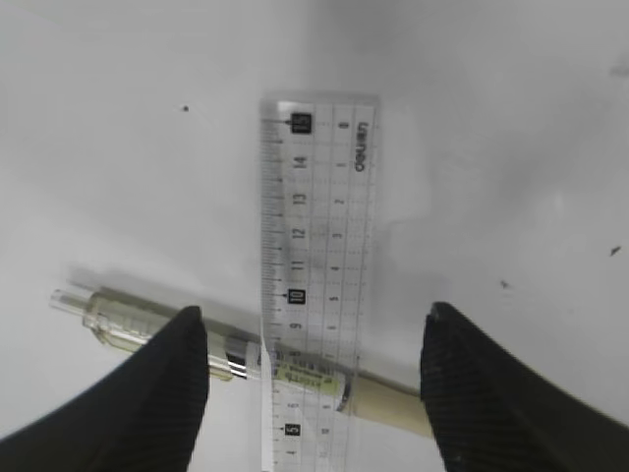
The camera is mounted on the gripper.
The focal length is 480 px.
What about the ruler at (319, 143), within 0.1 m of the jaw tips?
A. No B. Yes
B

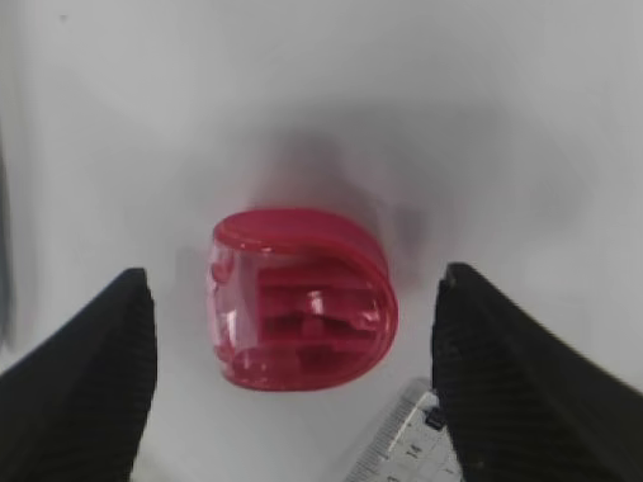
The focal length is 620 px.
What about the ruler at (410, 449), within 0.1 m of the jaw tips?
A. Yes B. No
A

